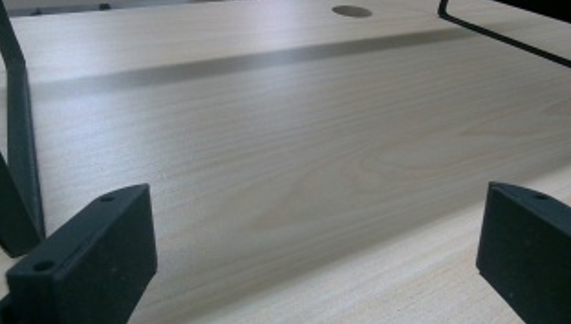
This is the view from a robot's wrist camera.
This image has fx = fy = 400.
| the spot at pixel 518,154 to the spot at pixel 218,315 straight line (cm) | 28.7 |
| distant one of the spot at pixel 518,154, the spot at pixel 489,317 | spot at pixel 518,154 |
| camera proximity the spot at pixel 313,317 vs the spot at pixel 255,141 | spot at pixel 313,317 |
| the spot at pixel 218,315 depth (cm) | 19.7 |
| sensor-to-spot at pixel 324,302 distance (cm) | 20.8 |
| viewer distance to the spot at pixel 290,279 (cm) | 21.8 |
